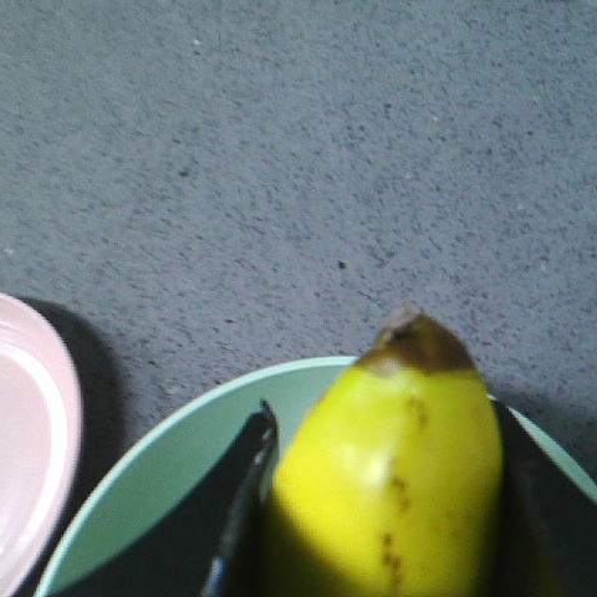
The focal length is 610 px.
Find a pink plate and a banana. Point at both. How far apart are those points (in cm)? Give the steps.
Pink plate: pixel (18, 409), depth: about 32.3 cm
Banana: pixel (382, 506), depth: about 7.7 cm
Difference across the image: about 18.5 cm
Depth difference = 32.3 - 7.7 = 24.6 cm
Straight-line distance = sqrt(difference across the image^2 + depth difference^2) = sqrt(18.5^2 + 24.6^2) = 30.8 cm
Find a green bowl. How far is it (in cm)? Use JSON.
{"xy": [164, 465], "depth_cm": 22.5}
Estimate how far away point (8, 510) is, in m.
0.301
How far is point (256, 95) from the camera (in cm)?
41.3
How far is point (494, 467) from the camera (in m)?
0.087
